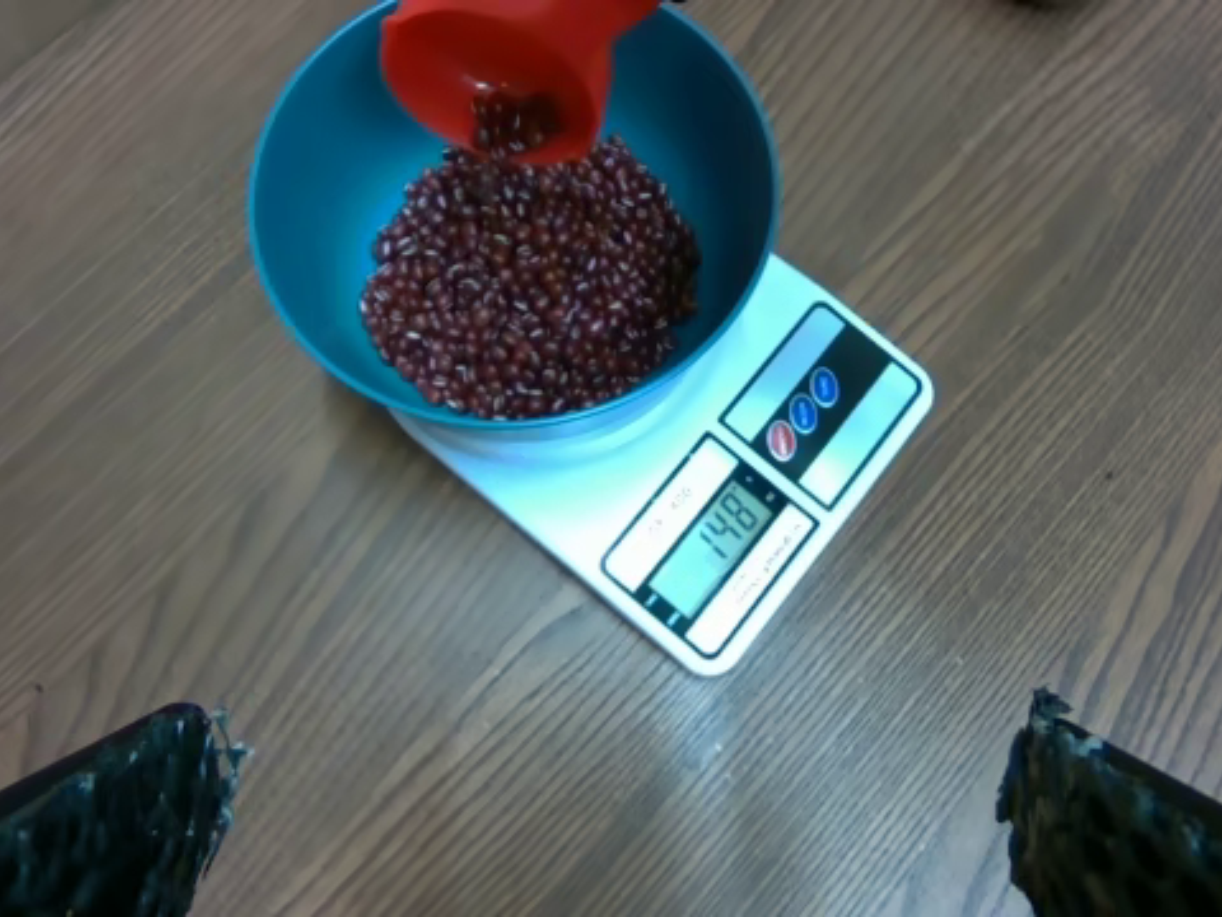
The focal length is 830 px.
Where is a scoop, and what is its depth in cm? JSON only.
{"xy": [464, 47], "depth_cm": 22.3}
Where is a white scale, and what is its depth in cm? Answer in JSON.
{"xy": [691, 495], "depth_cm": 31.3}
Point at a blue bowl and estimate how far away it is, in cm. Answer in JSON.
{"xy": [347, 149], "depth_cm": 29.7}
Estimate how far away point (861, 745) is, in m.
0.306
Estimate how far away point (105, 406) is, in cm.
34.7
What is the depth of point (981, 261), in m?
0.364
